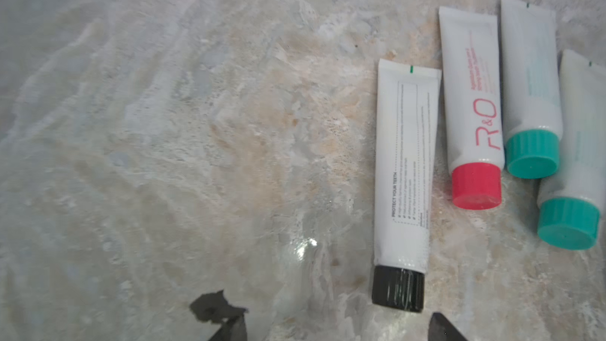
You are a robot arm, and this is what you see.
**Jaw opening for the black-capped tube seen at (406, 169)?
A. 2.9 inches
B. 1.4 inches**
B.

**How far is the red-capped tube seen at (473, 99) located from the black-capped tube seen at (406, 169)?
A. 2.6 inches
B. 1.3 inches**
A.

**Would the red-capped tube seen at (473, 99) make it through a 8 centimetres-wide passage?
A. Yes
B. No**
A.

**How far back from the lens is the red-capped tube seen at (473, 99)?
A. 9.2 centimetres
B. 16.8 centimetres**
B.

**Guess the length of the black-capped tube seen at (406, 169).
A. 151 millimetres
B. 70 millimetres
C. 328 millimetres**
A.

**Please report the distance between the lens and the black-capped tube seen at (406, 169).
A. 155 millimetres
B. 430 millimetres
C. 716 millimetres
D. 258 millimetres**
A.

